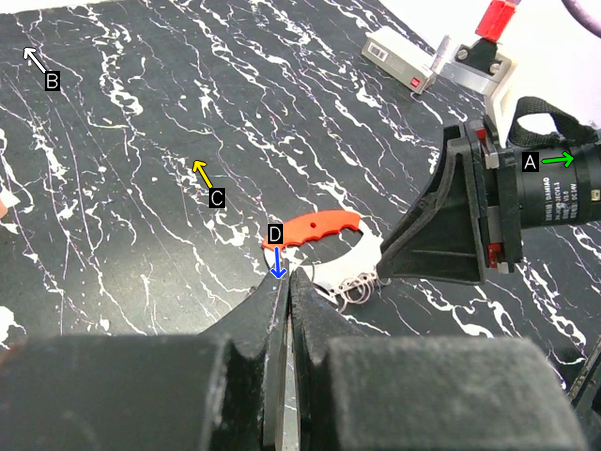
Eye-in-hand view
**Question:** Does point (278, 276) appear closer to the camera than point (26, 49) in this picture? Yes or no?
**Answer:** yes

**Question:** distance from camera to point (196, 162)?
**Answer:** approximately 38.7 cm

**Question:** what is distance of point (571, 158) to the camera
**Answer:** approximately 21.8 cm

